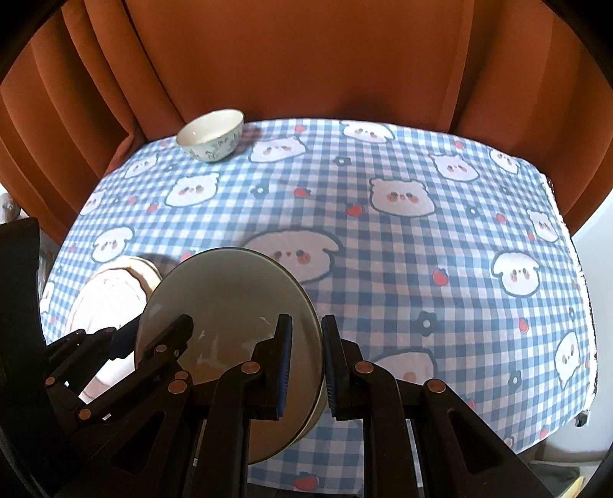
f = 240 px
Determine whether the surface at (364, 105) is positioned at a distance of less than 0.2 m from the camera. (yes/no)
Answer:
No.
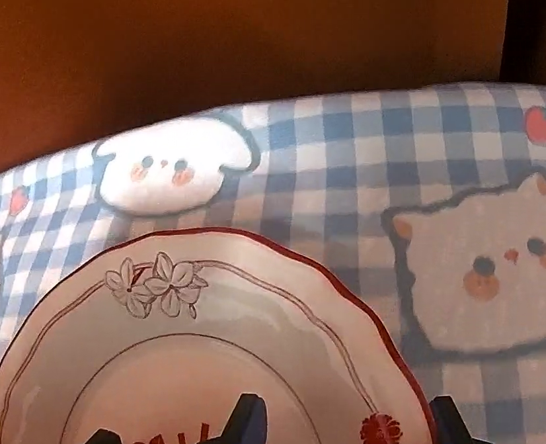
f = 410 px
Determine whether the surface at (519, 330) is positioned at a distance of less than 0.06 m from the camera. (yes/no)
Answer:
No.
